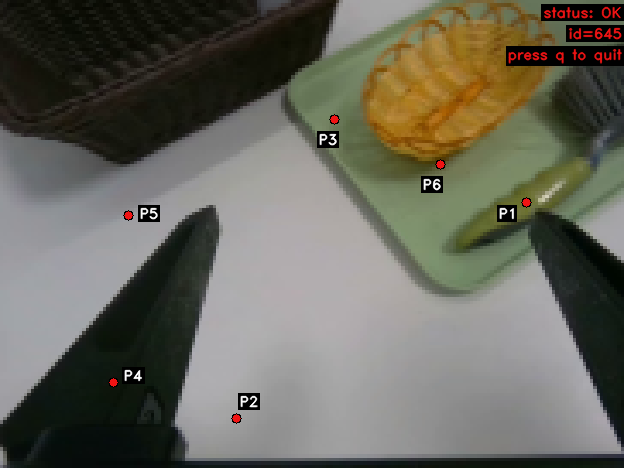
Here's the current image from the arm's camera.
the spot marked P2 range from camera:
28.5 cm
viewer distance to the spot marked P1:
29.3 cm
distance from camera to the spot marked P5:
37.6 cm
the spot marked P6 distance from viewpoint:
35.0 cm
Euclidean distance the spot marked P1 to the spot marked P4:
29.7 cm
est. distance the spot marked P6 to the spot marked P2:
25.2 cm
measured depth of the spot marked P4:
6.9 cm
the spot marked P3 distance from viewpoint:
38.9 cm
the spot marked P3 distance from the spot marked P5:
20.1 cm
